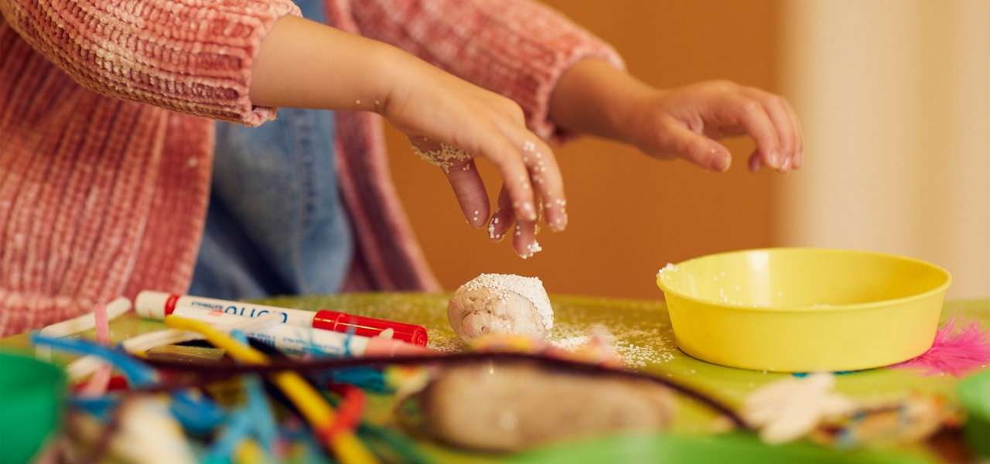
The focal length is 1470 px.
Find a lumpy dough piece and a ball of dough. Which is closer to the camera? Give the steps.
Lumpy dough piece: at (537, 404), depth ≈ 53.3 cm
Ball of dough: at (500, 307), depth ≈ 68.8 cm
Depths: 53.3 < 68.8
Closer: lumpy dough piece
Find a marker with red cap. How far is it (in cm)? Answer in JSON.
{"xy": [289, 315], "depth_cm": 70.9}
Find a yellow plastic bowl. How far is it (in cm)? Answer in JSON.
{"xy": [803, 308], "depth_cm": 63.5}
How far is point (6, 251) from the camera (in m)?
0.87
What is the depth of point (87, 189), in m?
0.88
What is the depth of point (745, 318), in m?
0.65
